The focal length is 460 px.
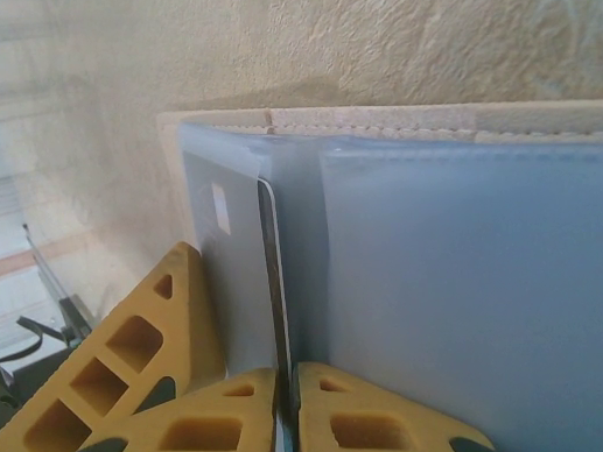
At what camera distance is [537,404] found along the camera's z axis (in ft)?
0.208

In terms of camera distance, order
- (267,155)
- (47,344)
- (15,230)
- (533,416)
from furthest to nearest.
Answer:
1. (15,230)
2. (47,344)
3. (267,155)
4. (533,416)

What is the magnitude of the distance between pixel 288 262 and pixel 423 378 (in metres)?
0.036

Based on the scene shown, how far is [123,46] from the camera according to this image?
0.476 feet

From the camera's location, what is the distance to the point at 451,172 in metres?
0.063

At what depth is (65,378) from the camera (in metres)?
0.098

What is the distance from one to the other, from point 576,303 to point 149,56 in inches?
4.87

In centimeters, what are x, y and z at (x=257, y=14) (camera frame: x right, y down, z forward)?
(-0.9, -4.1, 8.8)

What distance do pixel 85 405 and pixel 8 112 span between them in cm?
39.8

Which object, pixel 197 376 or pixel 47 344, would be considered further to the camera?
pixel 47 344

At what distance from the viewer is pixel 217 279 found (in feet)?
0.411

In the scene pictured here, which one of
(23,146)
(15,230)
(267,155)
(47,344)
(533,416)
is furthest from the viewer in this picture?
(15,230)

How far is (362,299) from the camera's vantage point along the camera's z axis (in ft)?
0.276

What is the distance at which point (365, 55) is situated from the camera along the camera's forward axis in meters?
0.071

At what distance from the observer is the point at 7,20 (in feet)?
0.907

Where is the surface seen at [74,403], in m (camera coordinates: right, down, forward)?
(-0.048, 0.037, 0.095)

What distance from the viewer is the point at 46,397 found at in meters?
0.096

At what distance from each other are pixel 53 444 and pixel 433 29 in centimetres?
10.7

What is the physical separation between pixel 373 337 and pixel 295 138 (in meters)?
0.040

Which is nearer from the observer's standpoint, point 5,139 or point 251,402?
point 251,402

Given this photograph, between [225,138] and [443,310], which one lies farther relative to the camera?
[225,138]

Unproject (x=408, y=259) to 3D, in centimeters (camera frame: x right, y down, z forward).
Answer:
(1.7, 0.5, 7.3)

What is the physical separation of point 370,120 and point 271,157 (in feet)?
0.085
